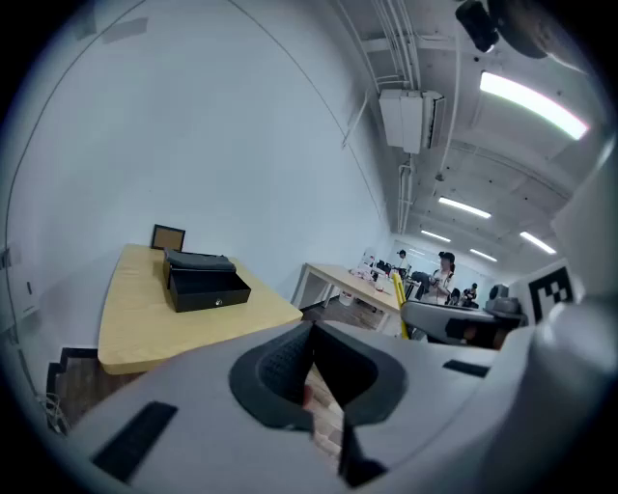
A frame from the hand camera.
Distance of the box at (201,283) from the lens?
422 millimeters
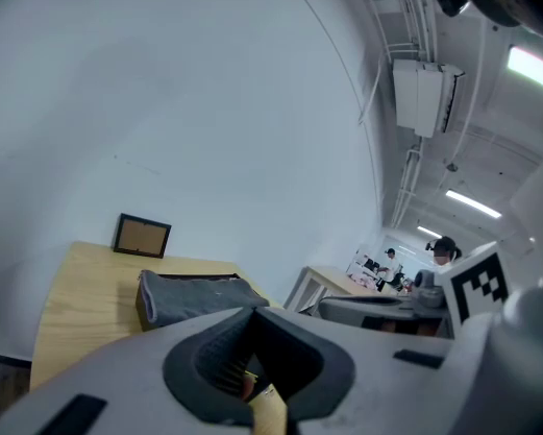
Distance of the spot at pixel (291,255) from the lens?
1025 millimeters
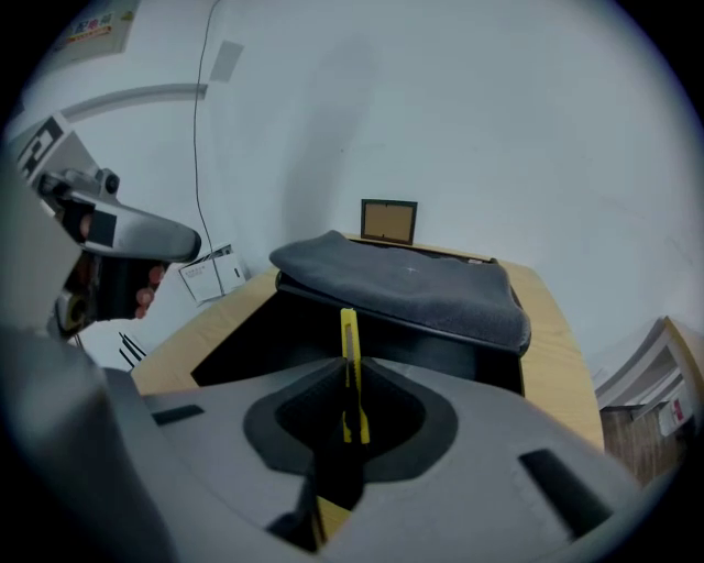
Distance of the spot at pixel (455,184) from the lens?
306 millimeters
